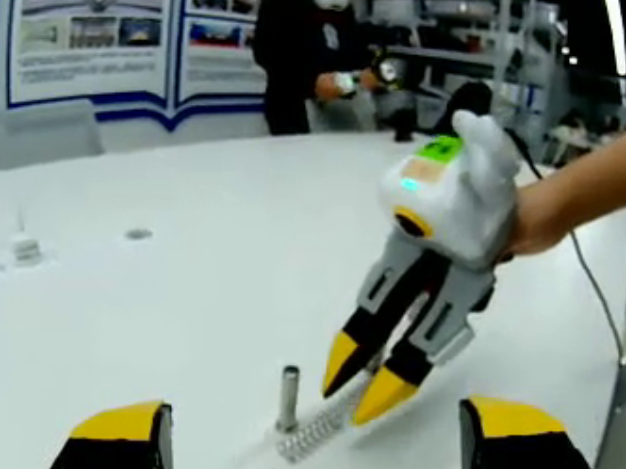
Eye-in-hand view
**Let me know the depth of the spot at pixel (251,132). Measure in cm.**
Approximately 272.6 centimeters

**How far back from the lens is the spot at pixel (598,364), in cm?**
Approximately 33.8 centimeters

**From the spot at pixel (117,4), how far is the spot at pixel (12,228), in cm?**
Approximately 185.0 centimeters

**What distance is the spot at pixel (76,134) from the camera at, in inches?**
Approximately 39.8 inches

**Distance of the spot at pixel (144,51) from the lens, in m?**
Approximately 1.971 meters

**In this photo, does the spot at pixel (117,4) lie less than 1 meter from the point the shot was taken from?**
No

